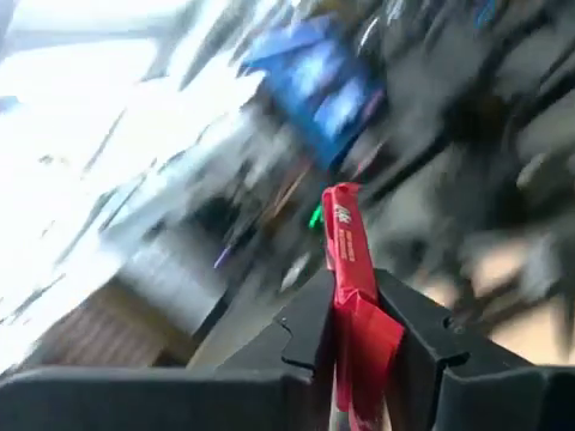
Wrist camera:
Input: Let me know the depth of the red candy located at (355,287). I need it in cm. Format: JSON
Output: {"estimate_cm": 8.9}
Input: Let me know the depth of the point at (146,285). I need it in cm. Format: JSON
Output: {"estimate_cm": 502.9}
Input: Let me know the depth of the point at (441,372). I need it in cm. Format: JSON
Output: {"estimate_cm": 5.8}
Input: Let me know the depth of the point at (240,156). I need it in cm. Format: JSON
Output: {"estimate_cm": 482.2}
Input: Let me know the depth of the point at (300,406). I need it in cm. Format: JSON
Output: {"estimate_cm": 4.1}
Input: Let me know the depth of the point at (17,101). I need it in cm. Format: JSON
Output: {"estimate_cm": 418.5}
